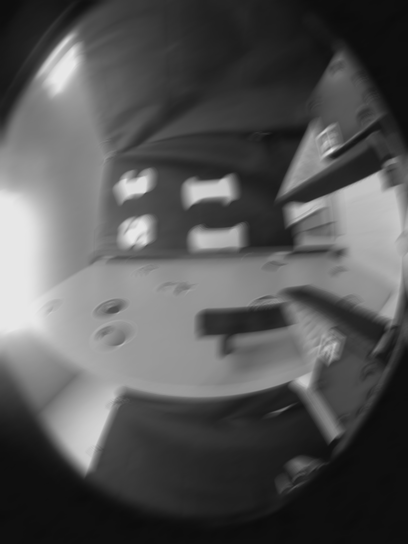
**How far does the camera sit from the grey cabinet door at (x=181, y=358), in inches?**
5.7

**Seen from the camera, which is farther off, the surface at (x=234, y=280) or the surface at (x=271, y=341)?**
surface at (x=234, y=280)

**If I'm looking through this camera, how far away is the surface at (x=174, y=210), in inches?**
34.5

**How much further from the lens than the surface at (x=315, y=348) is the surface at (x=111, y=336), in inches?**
3.1

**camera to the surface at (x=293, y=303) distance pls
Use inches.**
5.0

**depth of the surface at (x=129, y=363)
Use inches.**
5.2

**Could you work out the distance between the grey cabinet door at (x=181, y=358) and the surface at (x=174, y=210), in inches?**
33.1

